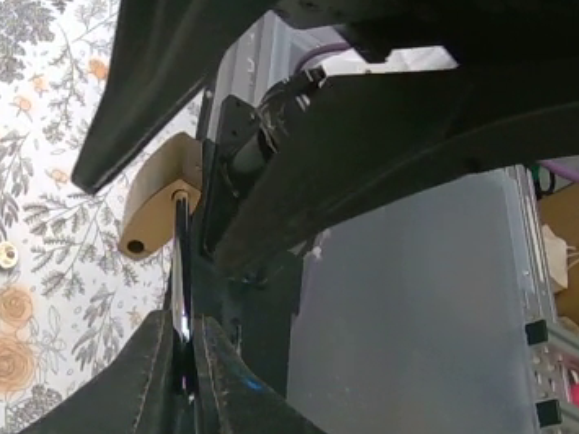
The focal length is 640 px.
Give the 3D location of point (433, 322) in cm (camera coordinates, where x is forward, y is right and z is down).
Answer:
(74.2, 15.8, 11.9)

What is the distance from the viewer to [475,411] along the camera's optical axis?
0.722 metres

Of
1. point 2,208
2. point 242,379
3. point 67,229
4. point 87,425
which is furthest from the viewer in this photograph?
point 67,229

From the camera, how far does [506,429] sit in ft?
2.447

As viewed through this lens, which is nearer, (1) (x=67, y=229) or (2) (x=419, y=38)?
(2) (x=419, y=38)

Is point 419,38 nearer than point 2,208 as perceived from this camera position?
Yes

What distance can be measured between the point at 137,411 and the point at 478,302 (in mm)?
784

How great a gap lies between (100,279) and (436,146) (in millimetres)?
364

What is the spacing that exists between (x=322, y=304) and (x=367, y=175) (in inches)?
18.31

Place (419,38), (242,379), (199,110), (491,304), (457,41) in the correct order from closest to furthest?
(242,379)
(457,41)
(419,38)
(199,110)
(491,304)

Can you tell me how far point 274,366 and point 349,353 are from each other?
10.1cm

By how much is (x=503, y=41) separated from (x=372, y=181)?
0.046m

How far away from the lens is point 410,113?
0.599 feet

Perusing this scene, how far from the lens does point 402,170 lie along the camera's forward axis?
0.577 feet

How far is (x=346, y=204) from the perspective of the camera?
184mm

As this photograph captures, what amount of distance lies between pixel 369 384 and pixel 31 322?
339 millimetres

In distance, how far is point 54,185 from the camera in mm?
488

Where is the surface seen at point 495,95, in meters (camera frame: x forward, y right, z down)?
(0.166, 0.049, -0.029)

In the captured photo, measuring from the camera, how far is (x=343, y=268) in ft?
2.227

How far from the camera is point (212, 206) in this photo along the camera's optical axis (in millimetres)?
582

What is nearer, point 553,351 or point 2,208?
point 2,208

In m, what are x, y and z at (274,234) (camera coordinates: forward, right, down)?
(0.193, -0.005, 0.005)

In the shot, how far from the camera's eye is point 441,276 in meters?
0.793
